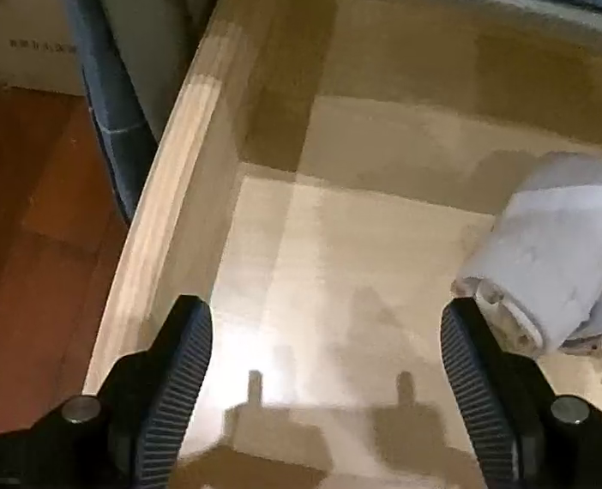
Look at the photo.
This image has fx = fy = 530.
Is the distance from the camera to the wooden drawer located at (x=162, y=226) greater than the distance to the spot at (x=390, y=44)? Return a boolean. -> false
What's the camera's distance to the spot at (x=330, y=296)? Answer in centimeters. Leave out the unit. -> 24.1
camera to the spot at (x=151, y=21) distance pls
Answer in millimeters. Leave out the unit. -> 184
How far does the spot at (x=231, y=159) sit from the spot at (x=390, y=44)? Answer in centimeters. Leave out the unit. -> 12.4
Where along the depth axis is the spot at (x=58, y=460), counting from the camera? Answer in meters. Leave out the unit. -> 0.070
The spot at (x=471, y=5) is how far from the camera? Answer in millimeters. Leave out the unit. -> 134
